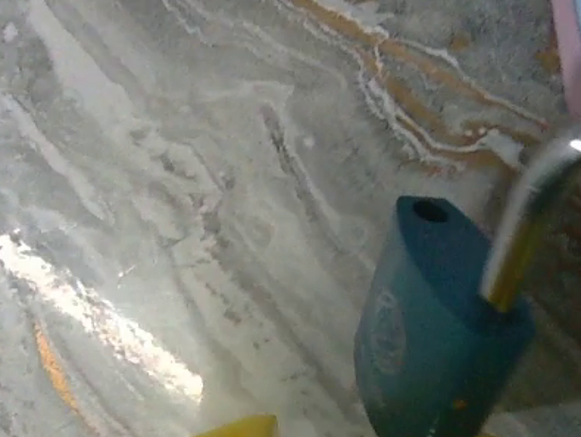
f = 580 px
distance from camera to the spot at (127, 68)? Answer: 3.8 in
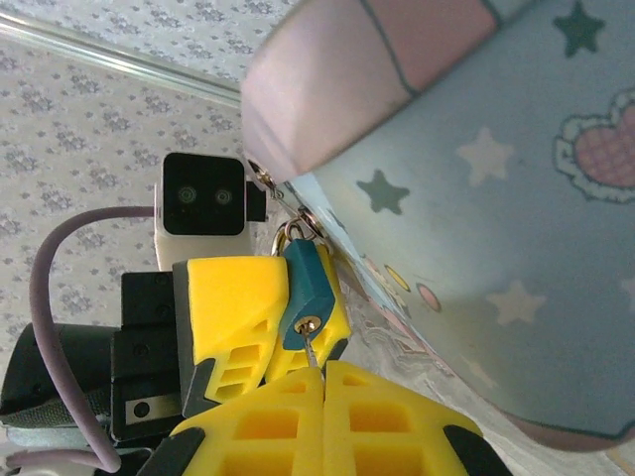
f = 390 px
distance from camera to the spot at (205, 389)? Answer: 5.1 in
